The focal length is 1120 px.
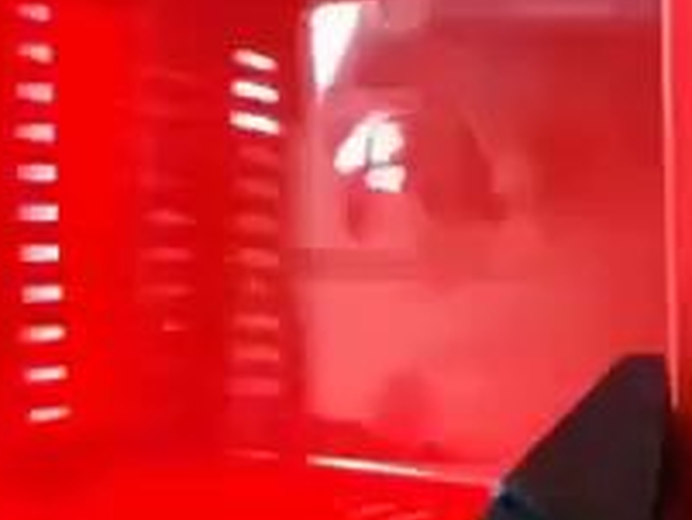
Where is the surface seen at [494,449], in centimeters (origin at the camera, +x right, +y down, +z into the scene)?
(3.3, 4.2, 25.1)

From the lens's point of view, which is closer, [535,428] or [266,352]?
[535,428]

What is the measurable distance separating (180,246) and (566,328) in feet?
0.344

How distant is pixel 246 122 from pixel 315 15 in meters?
0.032

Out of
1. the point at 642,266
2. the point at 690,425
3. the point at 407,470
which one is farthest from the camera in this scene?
the point at 407,470

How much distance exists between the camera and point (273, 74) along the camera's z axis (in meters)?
0.282

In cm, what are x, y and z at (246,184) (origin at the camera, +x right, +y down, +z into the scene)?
(-2.3, -1.9, 28.7)

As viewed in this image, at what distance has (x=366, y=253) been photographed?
271 millimetres

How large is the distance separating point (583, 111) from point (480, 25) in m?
0.033

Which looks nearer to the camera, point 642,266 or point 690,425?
point 690,425

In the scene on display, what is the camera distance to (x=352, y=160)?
0.272 m

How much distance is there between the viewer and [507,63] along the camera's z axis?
24.5 cm

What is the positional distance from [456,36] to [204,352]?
0.102 metres

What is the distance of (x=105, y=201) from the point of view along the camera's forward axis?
0.296 m

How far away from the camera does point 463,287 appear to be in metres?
0.255

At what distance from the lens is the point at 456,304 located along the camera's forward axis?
0.256 meters

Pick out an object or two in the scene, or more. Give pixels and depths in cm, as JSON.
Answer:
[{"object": "red basket", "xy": [249, 156], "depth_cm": 28.7}]

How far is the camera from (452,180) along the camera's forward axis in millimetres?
255
